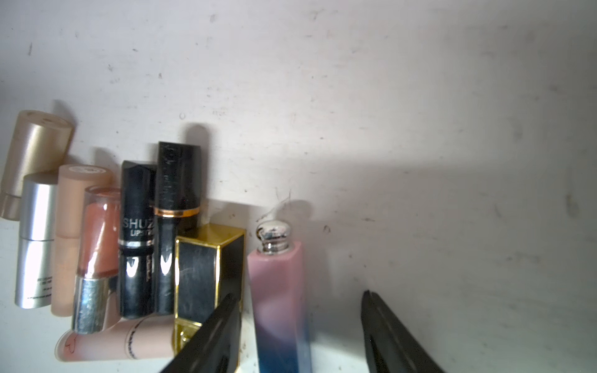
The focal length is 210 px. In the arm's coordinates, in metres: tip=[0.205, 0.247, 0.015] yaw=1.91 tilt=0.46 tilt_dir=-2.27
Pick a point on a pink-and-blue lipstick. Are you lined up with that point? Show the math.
Pink-and-blue lipstick: at (278, 291)
Where the gripper would land: (301, 304)
Offset right in the image ≈ -0.008 m
Offset up in the image ≈ 0.010 m
Image right, in the arm's axes = (cos(yaw), sin(yaw)) = (cos(1.91), sin(1.91)) = (-0.333, 0.943)
Image up, in the arm's axes = (-sin(yaw), cos(yaw)) = (-0.943, -0.333)
Move = offset right × image right + offset up × image up = -0.008 × (-0.333, 0.943) + 0.010 × (-0.943, -0.333) = (-0.007, -0.011) m
New position = tip + move = (0.205, 0.247) + (-0.007, -0.011) = (0.198, 0.236) m
Length of the move = √((-0.007)² + (-0.011)²) = 0.013 m
Lined up (within 0.02 m)? 0.013 < 0.02, so yes
